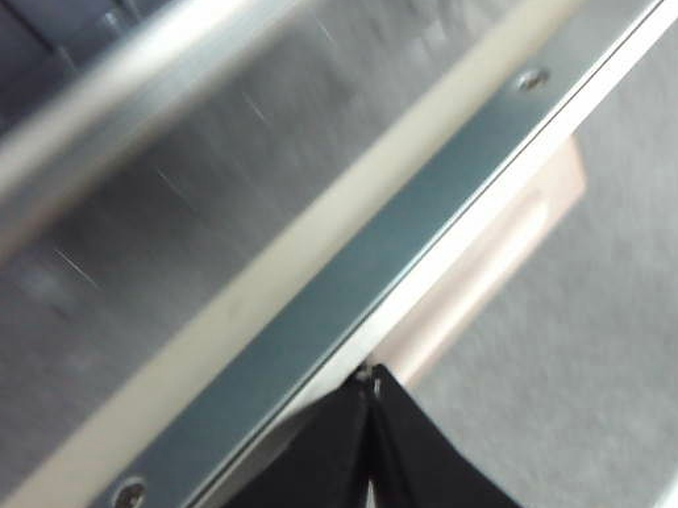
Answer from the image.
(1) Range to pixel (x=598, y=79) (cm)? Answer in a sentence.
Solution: The estimated depth of pixel (x=598, y=79) from the camera is 12.3 centimeters.
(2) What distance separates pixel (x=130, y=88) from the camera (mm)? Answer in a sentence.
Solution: The distance between the lens and pixel (x=130, y=88) is 277 millimeters.
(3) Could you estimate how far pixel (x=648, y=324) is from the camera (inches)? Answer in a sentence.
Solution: Along the camera's viewing axis, pixel (x=648, y=324) is 11.7 inches out.
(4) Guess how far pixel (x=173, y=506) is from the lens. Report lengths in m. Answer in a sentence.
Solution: Pixel (x=173, y=506) lies at roughly 0.106 meters from the camera.
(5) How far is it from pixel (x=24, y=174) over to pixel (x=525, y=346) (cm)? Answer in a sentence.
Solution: The Euclidean distance from pixel (x=24, y=174) to pixel (x=525, y=346) measures 24.1 centimeters.
